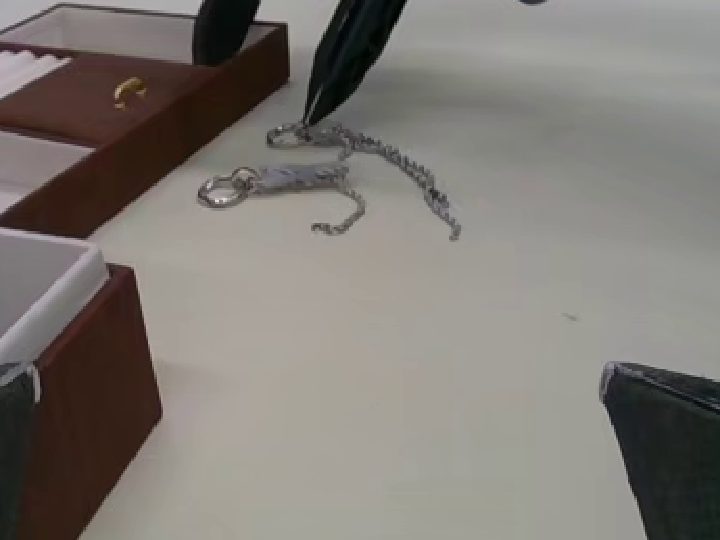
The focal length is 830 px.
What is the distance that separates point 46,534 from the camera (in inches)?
6.91

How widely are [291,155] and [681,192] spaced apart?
6.03 inches

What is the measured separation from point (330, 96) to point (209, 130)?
58 millimetres

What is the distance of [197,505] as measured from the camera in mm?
199

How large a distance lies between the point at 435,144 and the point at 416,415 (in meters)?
0.163

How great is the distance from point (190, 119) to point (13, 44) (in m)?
0.133

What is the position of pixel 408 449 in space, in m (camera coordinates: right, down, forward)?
(0.012, 0.046, 0.213)

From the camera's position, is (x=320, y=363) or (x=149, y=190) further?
(x=149, y=190)

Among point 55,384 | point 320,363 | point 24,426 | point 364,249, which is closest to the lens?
point 24,426

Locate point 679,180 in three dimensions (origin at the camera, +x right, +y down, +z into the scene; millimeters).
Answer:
(117, -33, 323)

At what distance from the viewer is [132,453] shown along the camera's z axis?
0.210 m

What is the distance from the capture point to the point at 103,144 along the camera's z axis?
0.306m

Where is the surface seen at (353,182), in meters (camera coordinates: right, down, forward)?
(-0.003, -0.035, 0.333)

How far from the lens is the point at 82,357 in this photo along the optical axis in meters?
0.181

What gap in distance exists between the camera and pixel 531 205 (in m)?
0.313

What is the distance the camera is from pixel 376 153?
35.3cm

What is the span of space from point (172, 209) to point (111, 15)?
0.604 ft

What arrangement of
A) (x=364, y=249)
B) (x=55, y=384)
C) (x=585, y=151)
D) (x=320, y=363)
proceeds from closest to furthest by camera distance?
(x=55, y=384) < (x=320, y=363) < (x=364, y=249) < (x=585, y=151)

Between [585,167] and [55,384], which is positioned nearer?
[55,384]

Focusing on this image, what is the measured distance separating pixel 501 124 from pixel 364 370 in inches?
6.76

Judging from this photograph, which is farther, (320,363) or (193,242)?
(193,242)

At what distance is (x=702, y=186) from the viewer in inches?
12.52

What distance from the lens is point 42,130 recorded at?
1.051ft
